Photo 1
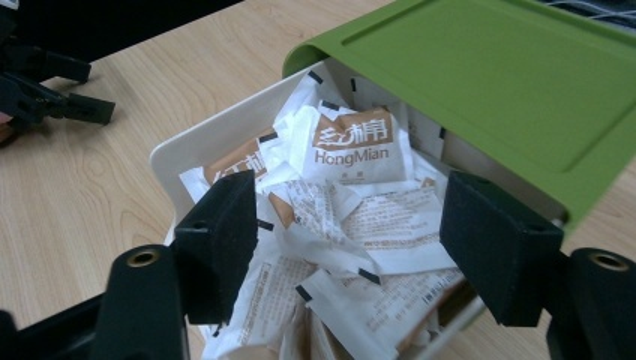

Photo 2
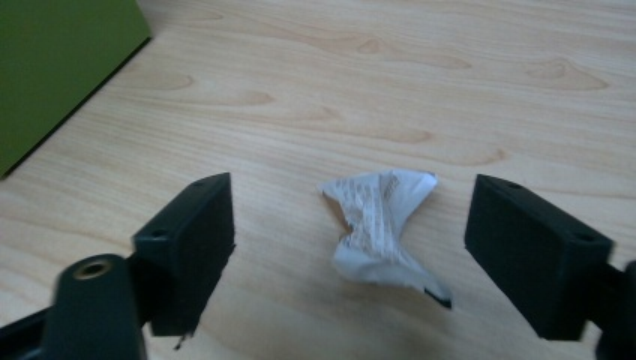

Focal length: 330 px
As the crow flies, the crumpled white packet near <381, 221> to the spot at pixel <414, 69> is 11.3 cm.
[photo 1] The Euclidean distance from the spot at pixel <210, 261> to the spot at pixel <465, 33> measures 17.7 cm.
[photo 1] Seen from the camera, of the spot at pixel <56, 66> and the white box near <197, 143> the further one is the spot at pixel <56, 66>.
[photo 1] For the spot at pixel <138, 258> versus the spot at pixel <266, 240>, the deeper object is the spot at pixel <266, 240>.
